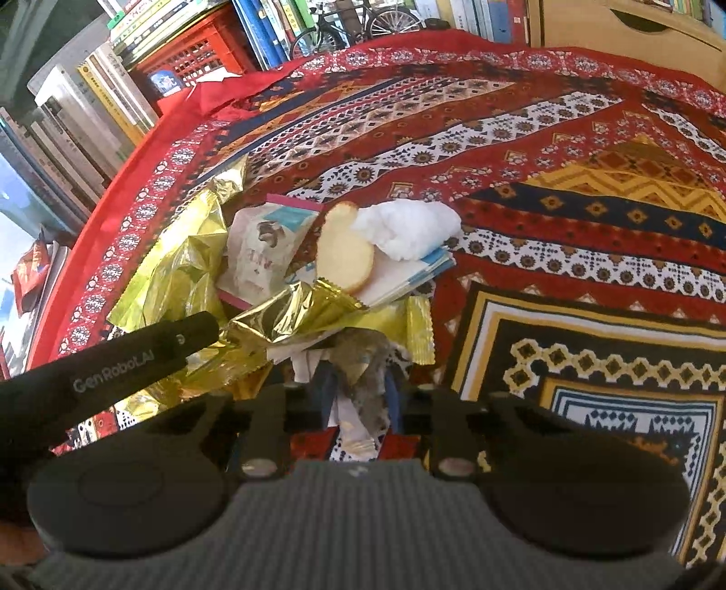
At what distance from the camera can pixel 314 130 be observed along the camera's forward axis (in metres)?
0.30

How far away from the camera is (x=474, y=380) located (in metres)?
0.16

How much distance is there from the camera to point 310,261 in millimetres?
219

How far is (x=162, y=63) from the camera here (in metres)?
0.39

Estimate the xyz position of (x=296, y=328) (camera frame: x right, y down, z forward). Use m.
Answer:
(-0.031, 0.019, 0.163)

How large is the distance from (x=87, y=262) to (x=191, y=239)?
0.24 meters

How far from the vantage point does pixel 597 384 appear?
140 mm

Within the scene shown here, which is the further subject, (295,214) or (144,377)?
(295,214)

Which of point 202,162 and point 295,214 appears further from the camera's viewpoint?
point 202,162

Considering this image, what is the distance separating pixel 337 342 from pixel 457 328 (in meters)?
0.07

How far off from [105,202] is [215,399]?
405 millimetres

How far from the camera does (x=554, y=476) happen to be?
0.05m

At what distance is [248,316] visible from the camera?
0.563 feet

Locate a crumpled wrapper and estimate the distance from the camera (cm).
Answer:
(363, 363), 15.0 cm

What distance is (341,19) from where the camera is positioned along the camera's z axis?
0.33 meters

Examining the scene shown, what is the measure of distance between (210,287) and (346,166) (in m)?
0.14

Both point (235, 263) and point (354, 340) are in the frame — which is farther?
point (235, 263)

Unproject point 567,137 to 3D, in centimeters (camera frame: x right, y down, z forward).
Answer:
(16.6, -12.1, 21.2)
